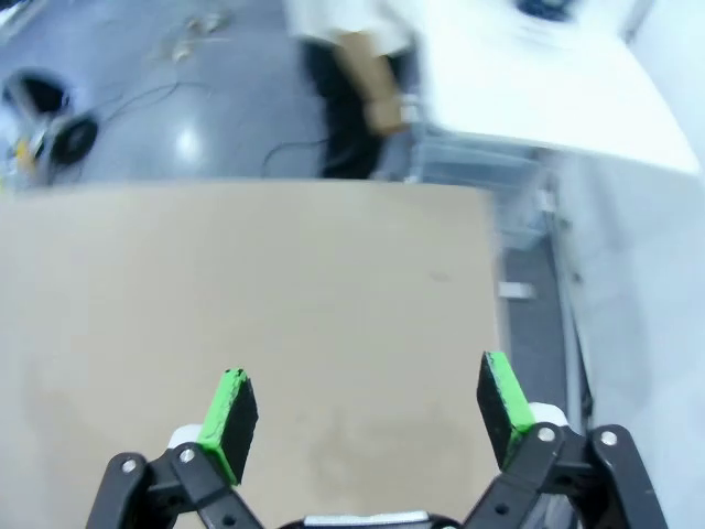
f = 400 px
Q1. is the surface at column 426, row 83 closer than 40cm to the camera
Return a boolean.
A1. False

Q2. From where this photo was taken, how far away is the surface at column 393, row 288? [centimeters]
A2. 47.2cm

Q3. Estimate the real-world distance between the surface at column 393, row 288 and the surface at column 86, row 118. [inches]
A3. 91.9in

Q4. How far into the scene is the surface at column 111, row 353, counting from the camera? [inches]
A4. 16.9in

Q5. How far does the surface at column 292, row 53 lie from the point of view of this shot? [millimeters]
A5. 2113mm

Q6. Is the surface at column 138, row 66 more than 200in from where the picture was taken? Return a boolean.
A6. False

